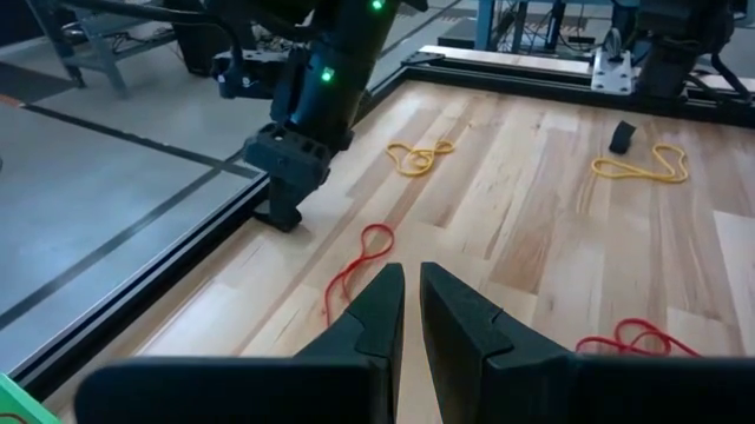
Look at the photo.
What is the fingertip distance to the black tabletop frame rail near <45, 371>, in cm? 27.9
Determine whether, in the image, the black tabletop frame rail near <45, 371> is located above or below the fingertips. below
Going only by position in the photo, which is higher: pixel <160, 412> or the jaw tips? the jaw tips
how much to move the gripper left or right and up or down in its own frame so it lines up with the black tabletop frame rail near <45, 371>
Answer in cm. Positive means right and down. [-22.8, 12.5]
